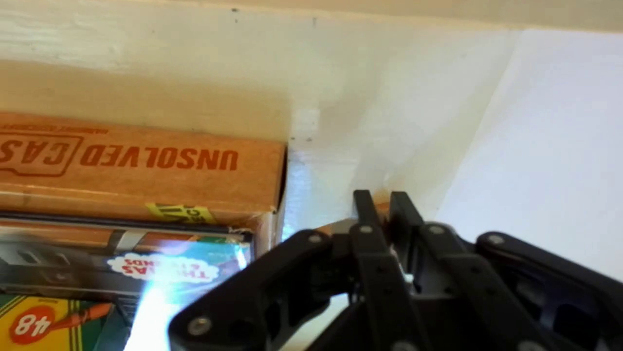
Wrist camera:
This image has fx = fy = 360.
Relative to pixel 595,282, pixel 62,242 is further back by 78 mm.
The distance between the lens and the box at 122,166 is 175 mm.
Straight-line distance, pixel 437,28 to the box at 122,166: 162 mm.
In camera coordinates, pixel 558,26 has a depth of 162 mm.
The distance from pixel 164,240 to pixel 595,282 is 168 mm.
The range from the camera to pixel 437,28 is 159 mm.
